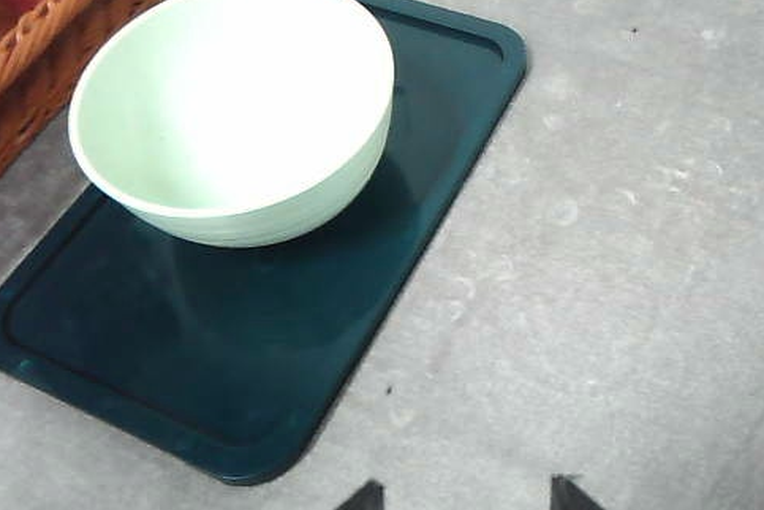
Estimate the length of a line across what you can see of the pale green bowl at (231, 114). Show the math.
Physical size: about 12.8 cm
Edges: (74, 94), (388, 124)
Size in the image = sqrt((388 - 74)^2 + (124 - 94)^2) = 315 px
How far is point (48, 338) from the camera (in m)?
0.310
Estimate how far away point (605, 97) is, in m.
0.364
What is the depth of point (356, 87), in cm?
32.2
